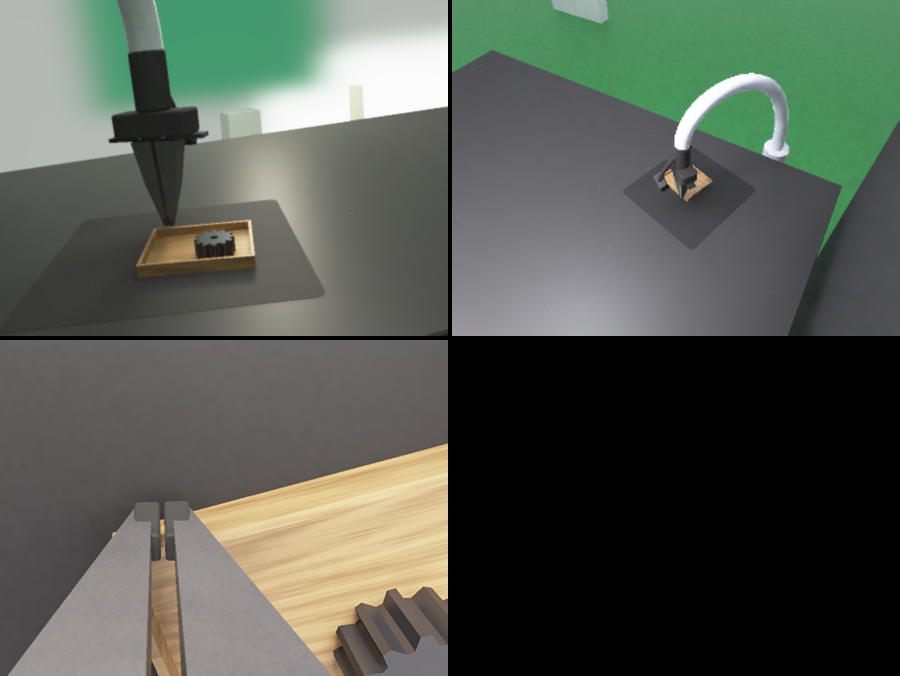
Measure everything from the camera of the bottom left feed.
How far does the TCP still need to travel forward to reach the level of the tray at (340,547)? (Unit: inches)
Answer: 0.4 inches
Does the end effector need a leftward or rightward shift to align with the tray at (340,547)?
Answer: Right
